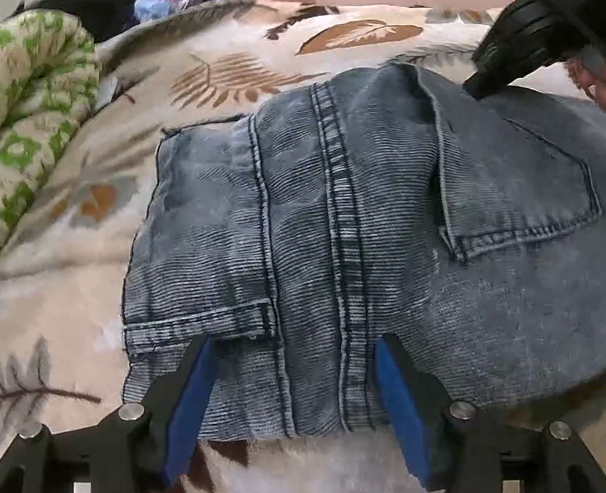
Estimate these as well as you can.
Q1. Which is farther from the spot the photo was taken from, the surface at (527, 310) or the surface at (46, 179)?
A1. The surface at (46, 179).

Q2. Which is farther from the spot the photo was taken from, the surface at (126, 234) or the surface at (257, 442)?
A2. The surface at (126, 234).

Q3. Which is farther from the spot the photo was taken from, the surface at (255, 318) or the surface at (82, 210)?
A3. The surface at (82, 210).

